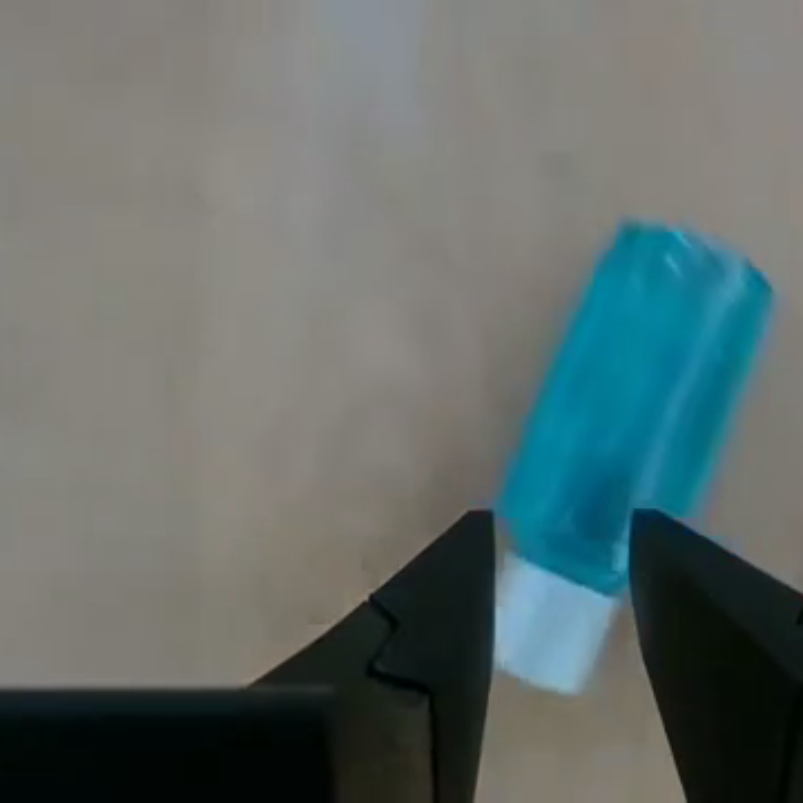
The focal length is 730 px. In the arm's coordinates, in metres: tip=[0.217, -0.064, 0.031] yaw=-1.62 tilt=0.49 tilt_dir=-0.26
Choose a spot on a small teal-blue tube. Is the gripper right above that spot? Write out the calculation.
Small teal-blue tube: at (632, 449)
Going straight down, the gripper lands at: (532, 528)
Offset right in the picture ≈ 0.018 m
Offset up in the picture ≈ 0.015 m
Picture right, in the arm's axes = (cos(yaw), sin(yaw)) = (cos(-1.62), sin(-1.62)) = (-0.049, -0.999)
Picture up, in the arm's axes = (-sin(yaw), cos(yaw)) = (0.999, -0.049)
Move = offset right * picture right + offset up * picture up = 0.018 * (-0.049, -0.999) + 0.015 * (0.999, -0.049) = (0.014, -0.019) m
New position = tip + move = (0.217, -0.064) + (0.014, -0.019) = (0.231, -0.083) m
Distance to move = sqrt(0.014^2 + (-0.019)^2) = 0.024 m
Lined up (within 0.02 m)? 0.024 >= 0.02, so no
